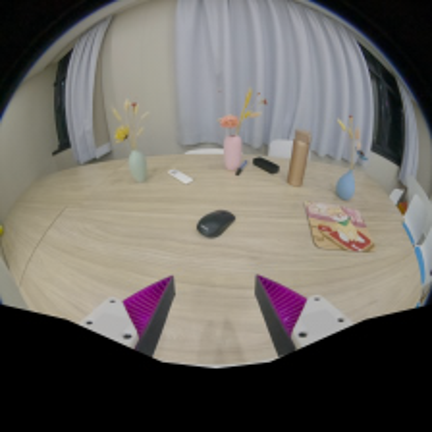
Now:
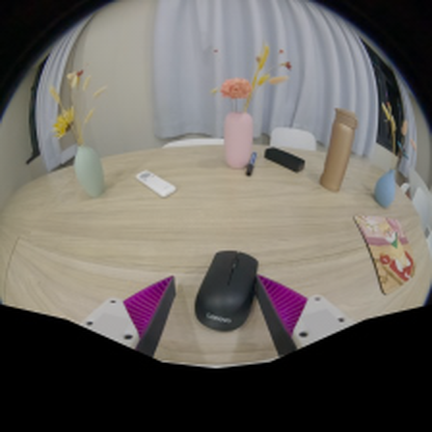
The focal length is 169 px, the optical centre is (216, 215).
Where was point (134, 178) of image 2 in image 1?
[166, 173]
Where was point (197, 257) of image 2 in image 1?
[200, 210]
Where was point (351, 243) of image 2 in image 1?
[293, 214]
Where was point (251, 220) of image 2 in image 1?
[231, 197]
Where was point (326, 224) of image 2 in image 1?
[278, 203]
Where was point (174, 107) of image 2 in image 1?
[193, 120]
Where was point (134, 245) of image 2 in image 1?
[169, 205]
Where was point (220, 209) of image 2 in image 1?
[216, 191]
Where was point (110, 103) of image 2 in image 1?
[140, 112]
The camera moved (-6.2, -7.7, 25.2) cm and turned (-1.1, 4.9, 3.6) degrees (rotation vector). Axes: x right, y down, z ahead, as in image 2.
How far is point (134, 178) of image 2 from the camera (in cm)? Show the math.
Same point in image 1: (166, 173)
Lens distortion: too large to triangulate
Depth ≈ 40.2 cm
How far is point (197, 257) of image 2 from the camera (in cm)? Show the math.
Same point in image 1: (200, 210)
Lens distortion: small
Corrected for the turn = (200, 210) rotated by (1.1, -4.9, -3.6) degrees = (185, 208)
Shift in y = 208 − 257 = -49 px
Pixels from centre = 208 − 215 = -7 px
Depth = (focal length × move down − pixels from centre × move ahead) ÷ shift = (169 × (-7.7) − (-7) × 25.2) ÷ (-49) = (-1301.3 − (-176.4)) ÷ (-49) = -1124.9 ÷ (-49) = 23.0 cm
